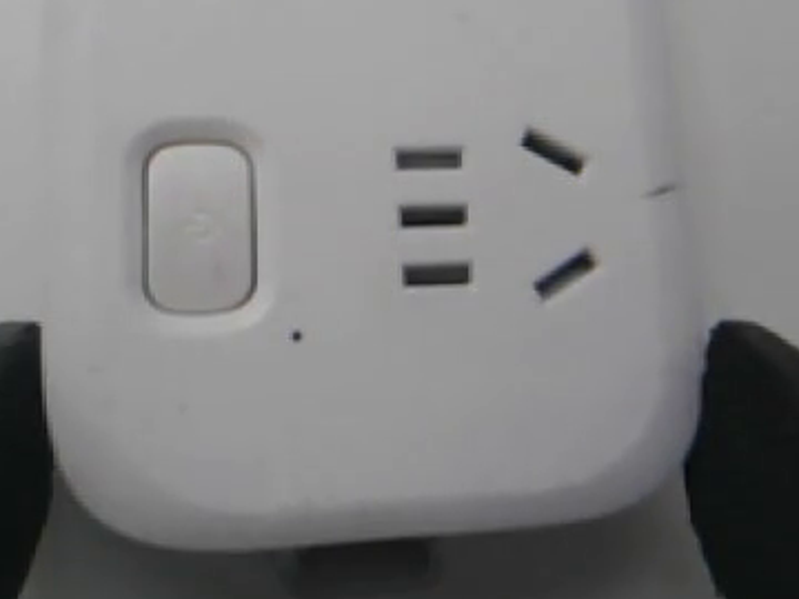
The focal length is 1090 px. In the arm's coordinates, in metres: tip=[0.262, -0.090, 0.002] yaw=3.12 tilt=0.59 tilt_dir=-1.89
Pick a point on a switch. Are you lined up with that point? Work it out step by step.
Switch: at (198, 183)
Spot straight below the gripper: (384, 445)
Gap right in the picture ≈ -0.022 m
Gap up in the picture ≈ 0.028 m
Picture right, in the arm's axes = (cos(yaw), sin(yaw)) = (cos(3.12), sin(3.12)) = (-1.000, 0.022)
Picture up, in the arm's axes = (-sin(yaw), cos(yaw)) = (-0.022, -1.000)
Move = gap right × picture right + gap up × picture up = -0.022 × (-1.000, 0.022) + 0.028 × (-0.022, -1.000) = (0.021, -0.028) m
Goal = tip + move = (0.262, -0.090) + (0.021, -0.028) = (0.283, -0.118) m
Length of the move = √(0.021² + (-0.028)²) = 0.035 m
Lined up (within 0.02 m)? 0.035 ≥ 0.02, so no
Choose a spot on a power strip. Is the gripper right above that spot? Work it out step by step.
Power strip: at (369, 291)
Spot straight below the gripper: (384, 445)
Gap right in the picture ≈ -0.003 m
Gap up in the picture ≈ 0.016 m
Picture right, in the arm's axes = (cos(yaw), sin(yaw)) = (cos(3.12), sin(3.12)) = (-1.000, 0.022)
Picture up, in the arm's axes = (-sin(yaw), cos(yaw)) = (-0.022, -1.000)
Move = gap right × picture right + gap up × picture up = -0.003 × (-1.000, 0.022) + 0.016 × (-0.022, -1.000) = (0.003, -0.016) m
Goal = tip + move = (0.262, -0.090) + (0.003, -0.016) = (0.265, -0.106) m
Length of the move = √(0.003² + (-0.016)²) = 0.016 m
Lined up (within 0.02 m)? 0.016 < 0.02, so yes
